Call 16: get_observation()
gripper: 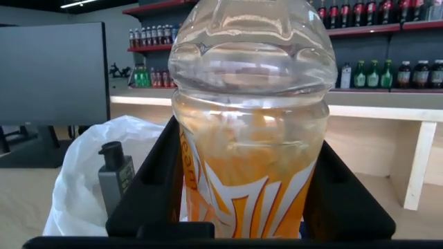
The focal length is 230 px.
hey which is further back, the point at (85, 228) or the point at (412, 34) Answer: the point at (412, 34)
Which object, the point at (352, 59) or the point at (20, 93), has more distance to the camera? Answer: the point at (352, 59)
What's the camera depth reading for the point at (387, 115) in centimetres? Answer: approx. 38.1 centimetres
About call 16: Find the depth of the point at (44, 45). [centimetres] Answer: approx. 68.0 centimetres
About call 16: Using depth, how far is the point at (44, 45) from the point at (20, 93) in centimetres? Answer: approx. 18.1 centimetres
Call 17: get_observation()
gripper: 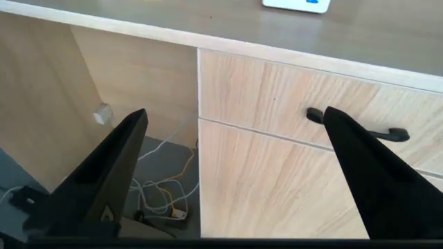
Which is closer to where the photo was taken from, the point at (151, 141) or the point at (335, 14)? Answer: the point at (335, 14)
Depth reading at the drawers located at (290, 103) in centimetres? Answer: approx. 35.7 centimetres
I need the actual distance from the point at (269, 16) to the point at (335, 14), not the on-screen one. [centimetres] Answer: approx. 11.8 centimetres
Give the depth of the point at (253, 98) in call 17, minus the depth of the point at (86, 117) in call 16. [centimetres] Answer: -32.5 centimetres
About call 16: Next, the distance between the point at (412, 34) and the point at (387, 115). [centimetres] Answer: approx. 172.7 centimetres
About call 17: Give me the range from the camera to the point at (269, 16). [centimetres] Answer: approx. 35.5 centimetres
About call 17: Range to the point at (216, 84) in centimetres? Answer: approx. 36.0 centimetres
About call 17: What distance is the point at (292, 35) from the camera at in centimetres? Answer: approx. 32.0 centimetres
